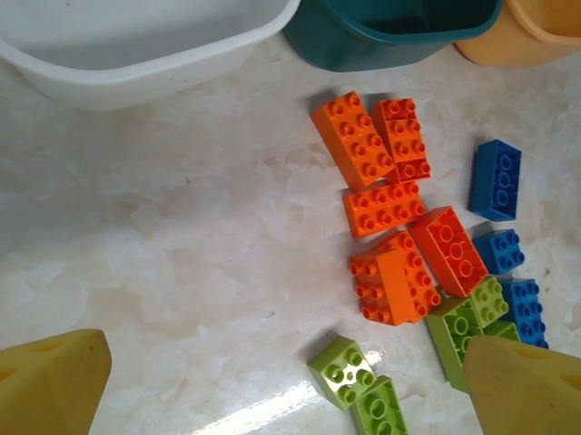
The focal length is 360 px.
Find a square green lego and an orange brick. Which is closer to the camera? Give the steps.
Square green lego: at (341, 371), depth: about 22.1 cm
Orange brick: at (351, 140), depth: about 24.9 cm
Depths: 22.1 < 24.9
Closer: square green lego
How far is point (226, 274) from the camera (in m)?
0.22
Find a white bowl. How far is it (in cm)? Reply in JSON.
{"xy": [97, 54], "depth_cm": 20.8}
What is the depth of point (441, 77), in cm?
31.6
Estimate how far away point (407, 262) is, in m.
0.27
